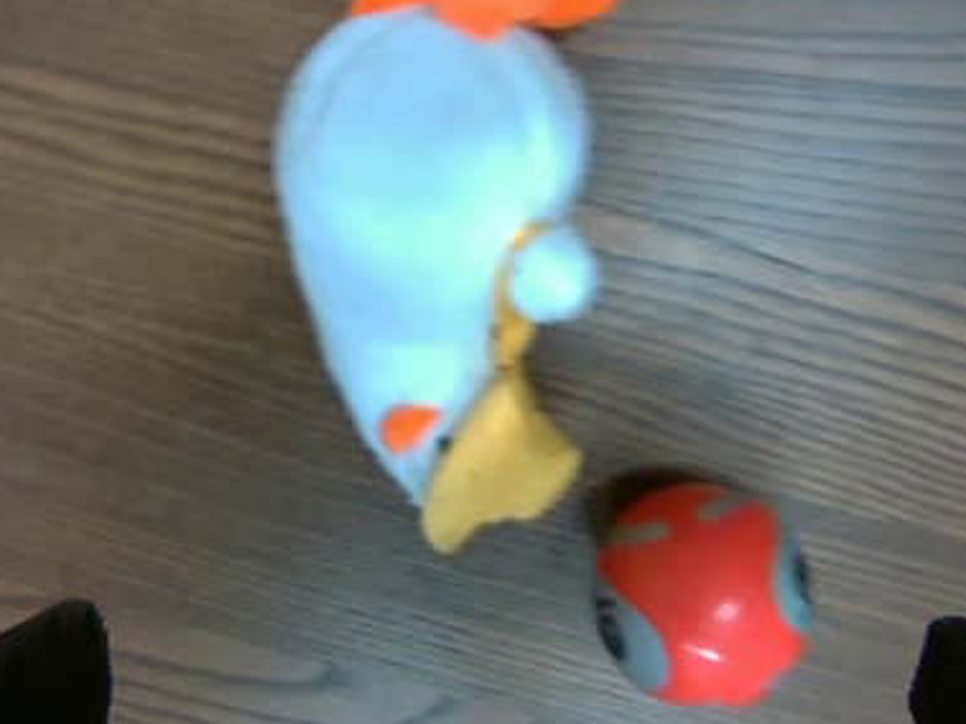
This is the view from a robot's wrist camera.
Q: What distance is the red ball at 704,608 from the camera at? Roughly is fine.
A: 20cm
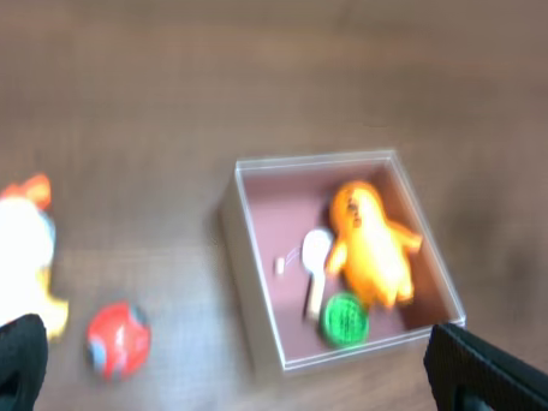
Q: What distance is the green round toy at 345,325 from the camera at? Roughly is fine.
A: 41cm
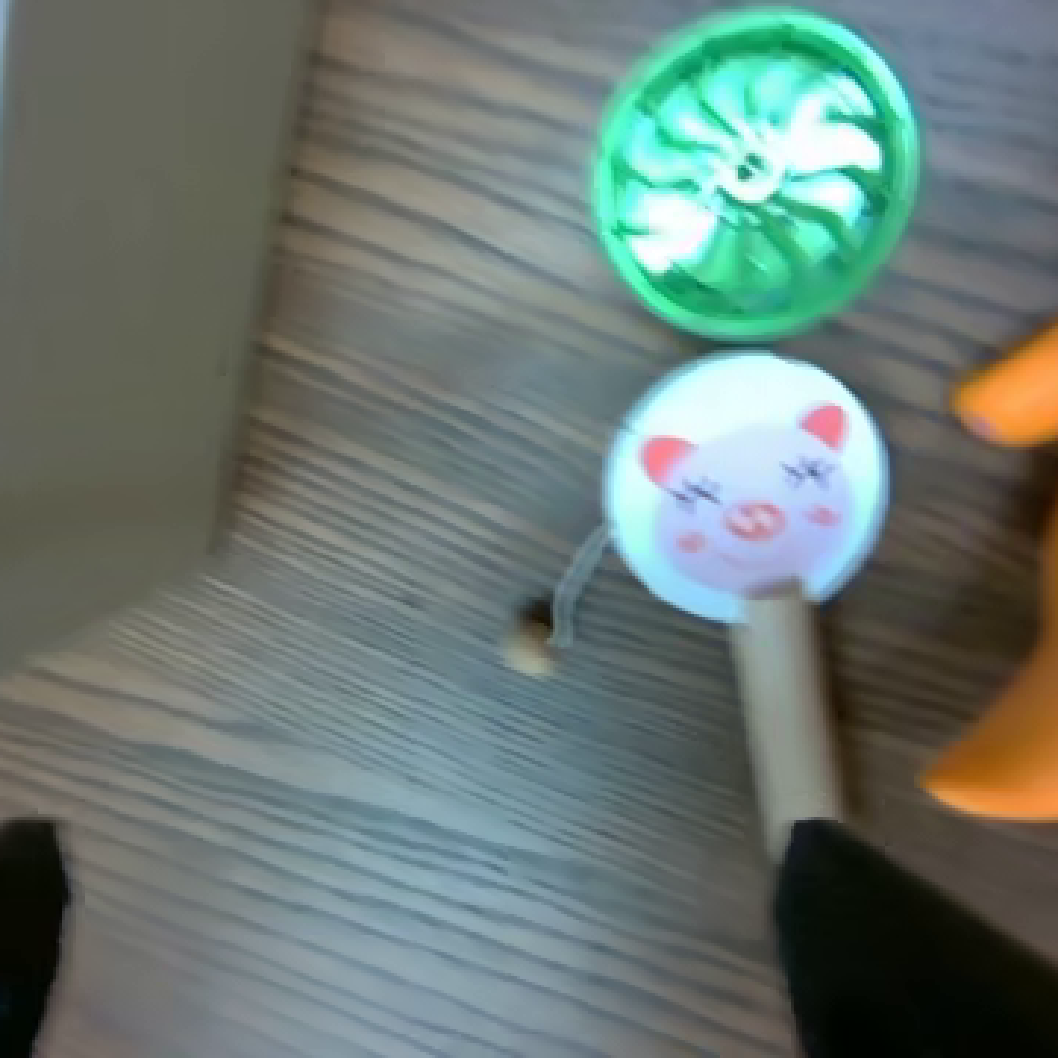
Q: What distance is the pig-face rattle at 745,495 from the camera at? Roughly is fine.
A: 17cm
